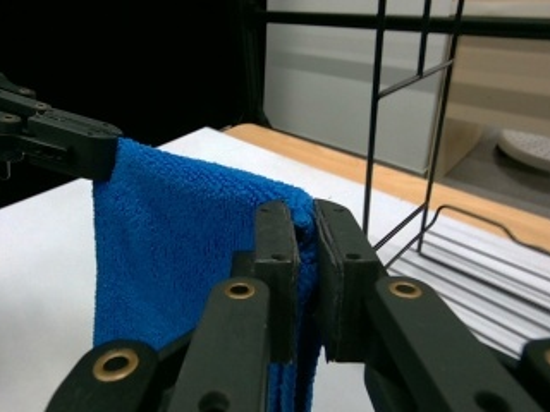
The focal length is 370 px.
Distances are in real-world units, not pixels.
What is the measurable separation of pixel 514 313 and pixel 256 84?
1.49 metres

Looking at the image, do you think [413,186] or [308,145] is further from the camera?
[308,145]

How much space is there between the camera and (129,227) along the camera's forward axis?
0.17m

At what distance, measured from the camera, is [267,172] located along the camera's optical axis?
55.5cm

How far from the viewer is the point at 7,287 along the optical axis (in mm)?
378

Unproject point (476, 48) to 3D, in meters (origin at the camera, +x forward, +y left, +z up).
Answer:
(1.277, -0.686, 0.535)

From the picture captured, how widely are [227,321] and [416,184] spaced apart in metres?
0.52

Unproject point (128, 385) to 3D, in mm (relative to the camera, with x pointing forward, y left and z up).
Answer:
(50, 20, -25)

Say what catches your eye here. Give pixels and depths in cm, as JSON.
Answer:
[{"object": "cloth", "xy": [177, 232], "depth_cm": 16.1}]

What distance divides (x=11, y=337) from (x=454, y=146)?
5.626 ft

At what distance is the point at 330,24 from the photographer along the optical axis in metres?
1.23

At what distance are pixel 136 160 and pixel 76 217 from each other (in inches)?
14.48

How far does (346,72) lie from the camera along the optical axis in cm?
161.0

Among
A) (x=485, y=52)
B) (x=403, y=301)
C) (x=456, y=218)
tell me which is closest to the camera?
(x=403, y=301)

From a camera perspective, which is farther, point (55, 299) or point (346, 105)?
point (346, 105)

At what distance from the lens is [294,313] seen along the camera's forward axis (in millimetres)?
79

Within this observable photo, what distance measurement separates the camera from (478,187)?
5.228 ft

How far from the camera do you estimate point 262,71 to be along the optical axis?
1.64 metres
